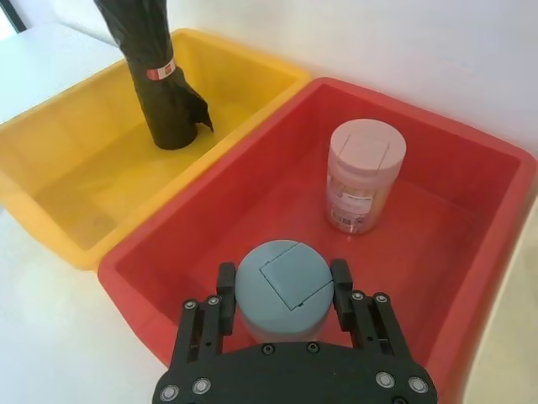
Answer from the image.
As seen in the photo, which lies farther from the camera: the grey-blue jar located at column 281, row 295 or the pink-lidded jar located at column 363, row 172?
The pink-lidded jar

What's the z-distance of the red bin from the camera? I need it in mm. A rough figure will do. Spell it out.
Two hundred fifty-nine millimetres

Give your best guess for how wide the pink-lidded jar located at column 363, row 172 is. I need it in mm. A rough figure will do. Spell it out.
Forty-seven millimetres

